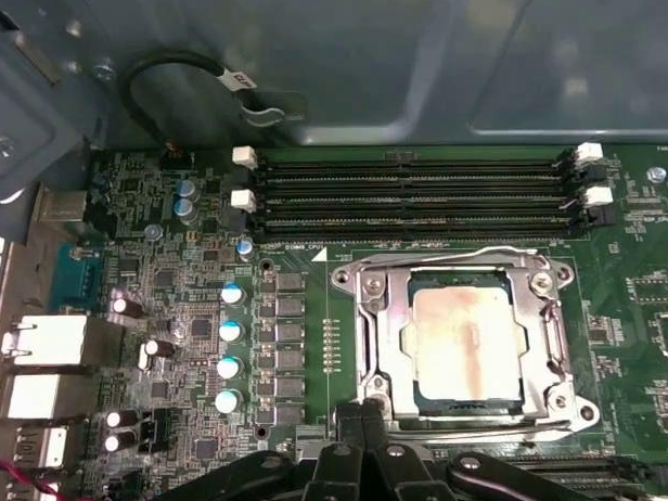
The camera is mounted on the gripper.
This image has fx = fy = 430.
Out of the spot at pixel <59, 99> and the cpu cover @ <379, 343>, closest to the camera is the spot at pixel <59, 99>.
How much farther the spot at pixel <569, 133> is than the spot at pixel <349, 418> from the camera: 5.4cm.
The spot at pixel <177, 415> lies at roughly 16.5cm from the camera.
By my estimate, the spot at pixel <489, 131> is 19.4cm from the camera.
